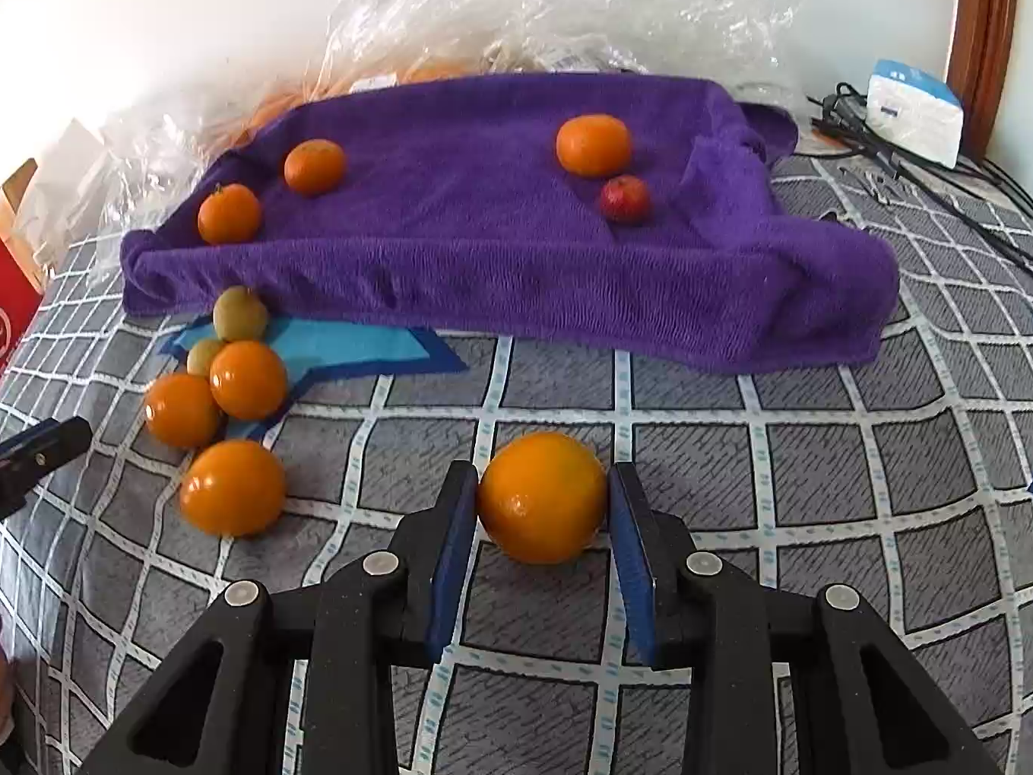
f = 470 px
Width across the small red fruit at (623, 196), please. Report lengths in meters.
I'd estimate 0.023 m.

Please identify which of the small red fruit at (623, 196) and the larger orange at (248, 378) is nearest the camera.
The larger orange is nearer the lens.

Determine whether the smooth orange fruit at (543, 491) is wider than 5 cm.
nope

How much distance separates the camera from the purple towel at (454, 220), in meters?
The purple towel at (454, 220) sits about 0.220 m away.

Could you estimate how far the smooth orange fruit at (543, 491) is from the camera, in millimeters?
101 mm or so.

